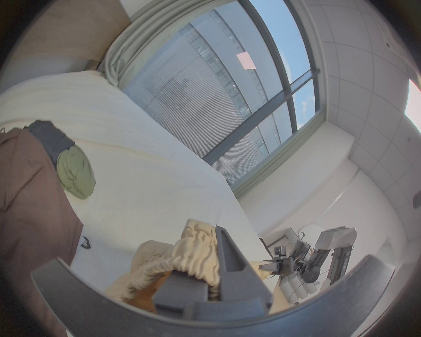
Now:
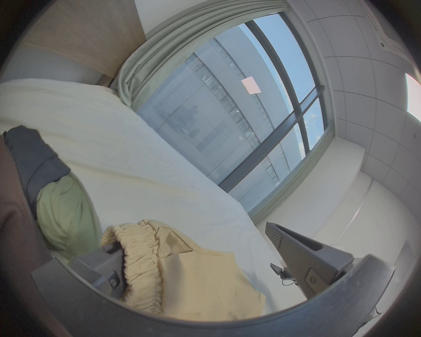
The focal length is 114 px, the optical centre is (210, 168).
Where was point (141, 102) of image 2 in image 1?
[127, 80]
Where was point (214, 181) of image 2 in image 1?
[198, 153]
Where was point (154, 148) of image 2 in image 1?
[137, 123]
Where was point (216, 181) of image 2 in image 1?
[201, 154]
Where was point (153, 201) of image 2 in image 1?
[132, 163]
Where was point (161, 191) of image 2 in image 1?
[139, 157]
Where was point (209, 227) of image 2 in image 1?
[178, 187]
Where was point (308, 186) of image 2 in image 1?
[291, 165]
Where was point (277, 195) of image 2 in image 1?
[260, 170]
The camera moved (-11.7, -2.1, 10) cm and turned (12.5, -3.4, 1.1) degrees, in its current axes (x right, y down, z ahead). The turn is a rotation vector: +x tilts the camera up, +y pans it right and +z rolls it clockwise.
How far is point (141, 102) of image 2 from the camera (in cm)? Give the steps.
Match in image 1: (127, 80)
Lens distortion: too large to triangulate
Estimated depth ≈ 73.9 cm
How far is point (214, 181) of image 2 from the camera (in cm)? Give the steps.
Match in image 1: (198, 153)
Lens distortion: small
Corrected for the turn = (198, 153) rotated by (-12.5, 3.4, -1.1) degrees = (205, 178)
Shift in x = 205 - 214 = -9 px, too small to triangulate
Estimated depth ≈ 145.8 cm
